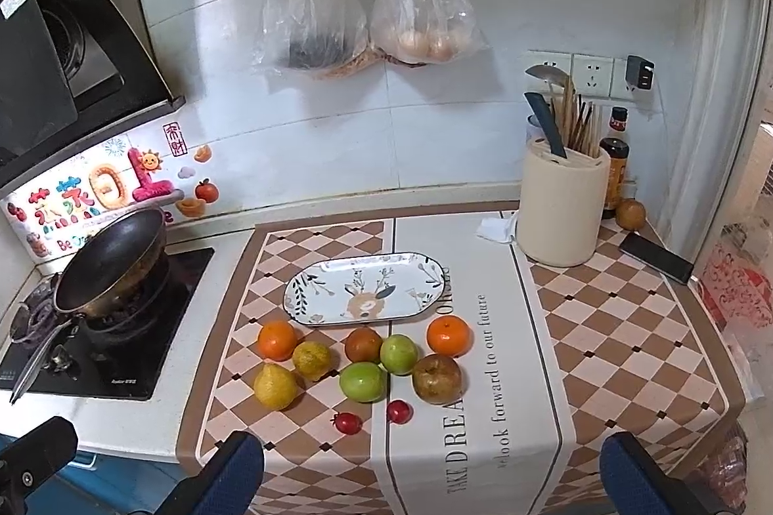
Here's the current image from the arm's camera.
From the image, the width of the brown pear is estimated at 7cm.
